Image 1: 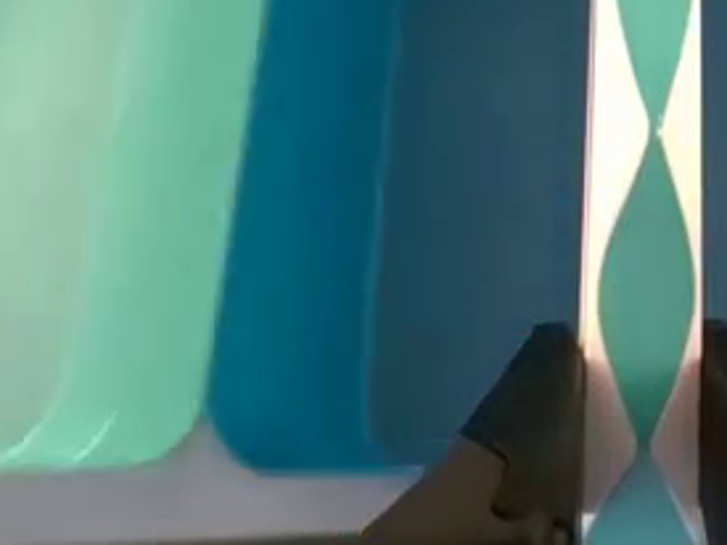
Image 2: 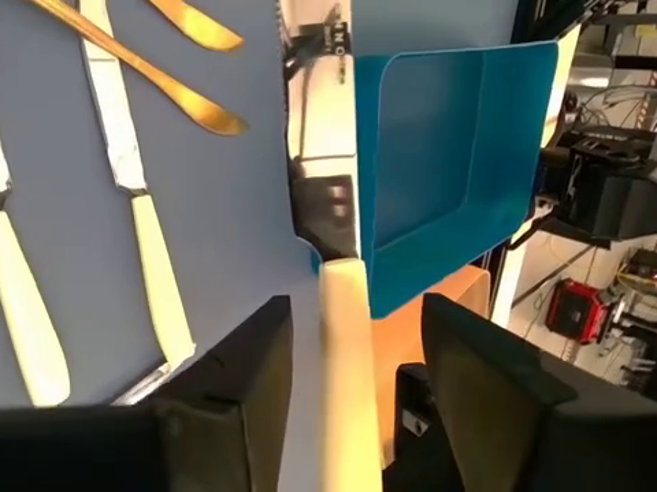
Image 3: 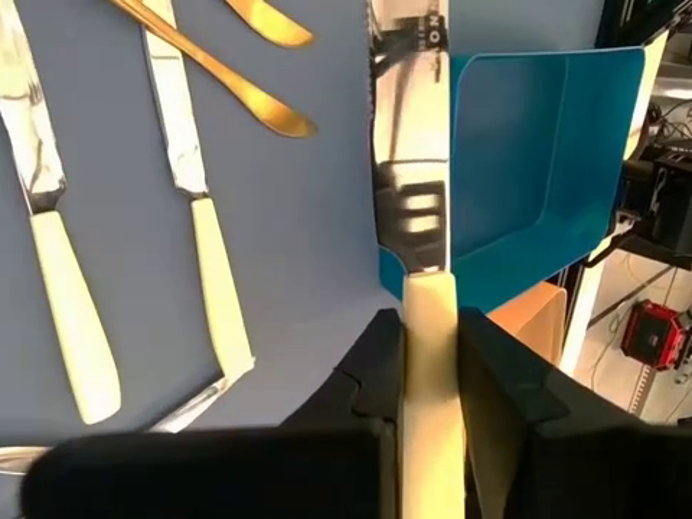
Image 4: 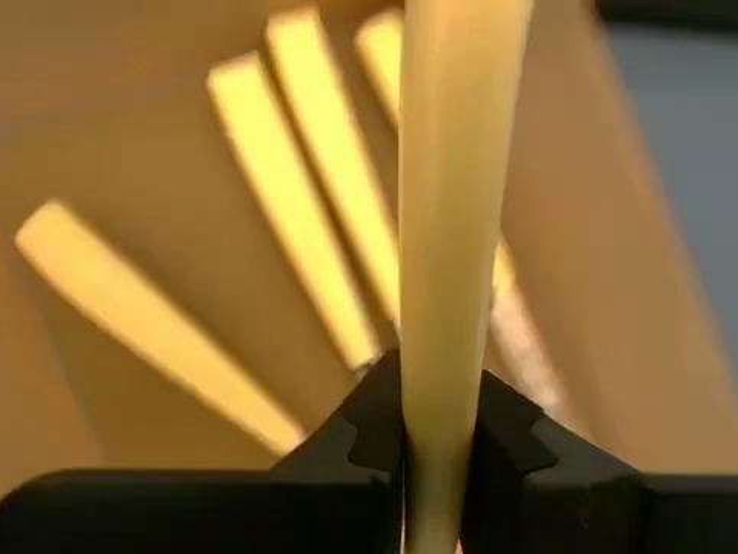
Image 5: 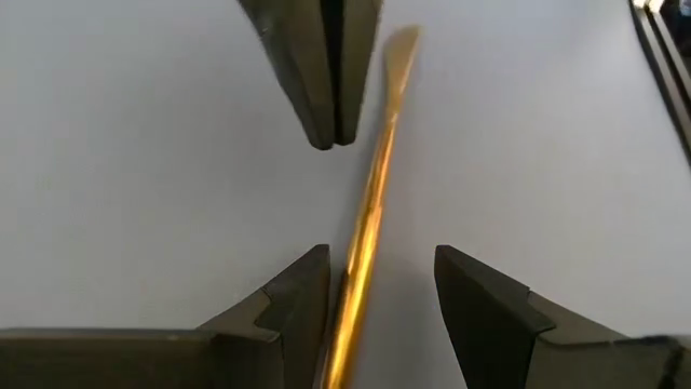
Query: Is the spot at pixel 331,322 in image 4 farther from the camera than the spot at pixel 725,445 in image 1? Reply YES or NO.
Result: YES
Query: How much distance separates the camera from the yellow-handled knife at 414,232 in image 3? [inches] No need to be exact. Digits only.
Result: 4
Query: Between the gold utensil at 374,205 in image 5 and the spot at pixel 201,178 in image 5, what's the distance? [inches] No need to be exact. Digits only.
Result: 2
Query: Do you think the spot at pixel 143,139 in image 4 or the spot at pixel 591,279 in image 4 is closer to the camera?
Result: spot at pixel 143,139 in image 4
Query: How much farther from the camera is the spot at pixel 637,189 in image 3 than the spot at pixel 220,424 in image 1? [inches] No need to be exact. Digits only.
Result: 11
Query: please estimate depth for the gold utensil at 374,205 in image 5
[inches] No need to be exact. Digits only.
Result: 5
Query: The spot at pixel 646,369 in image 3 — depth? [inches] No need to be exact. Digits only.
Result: 183
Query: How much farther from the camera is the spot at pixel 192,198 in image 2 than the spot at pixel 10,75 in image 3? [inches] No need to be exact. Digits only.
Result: 3
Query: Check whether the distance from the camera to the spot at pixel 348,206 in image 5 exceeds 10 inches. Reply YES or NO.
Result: NO
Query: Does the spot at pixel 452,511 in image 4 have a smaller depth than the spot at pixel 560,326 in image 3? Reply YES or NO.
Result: YES
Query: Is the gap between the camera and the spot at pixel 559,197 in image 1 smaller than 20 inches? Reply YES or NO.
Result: YES
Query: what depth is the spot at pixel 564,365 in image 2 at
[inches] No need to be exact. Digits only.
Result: 3
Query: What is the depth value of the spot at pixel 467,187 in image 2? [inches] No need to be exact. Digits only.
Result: 20
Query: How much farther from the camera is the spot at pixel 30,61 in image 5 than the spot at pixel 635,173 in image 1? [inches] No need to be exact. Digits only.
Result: 2
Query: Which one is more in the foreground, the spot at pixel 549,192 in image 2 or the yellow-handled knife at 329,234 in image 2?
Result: yellow-handled knife at 329,234 in image 2
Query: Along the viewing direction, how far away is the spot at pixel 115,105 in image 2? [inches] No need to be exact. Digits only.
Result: 9
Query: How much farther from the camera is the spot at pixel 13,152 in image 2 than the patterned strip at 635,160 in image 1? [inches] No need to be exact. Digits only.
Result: 4
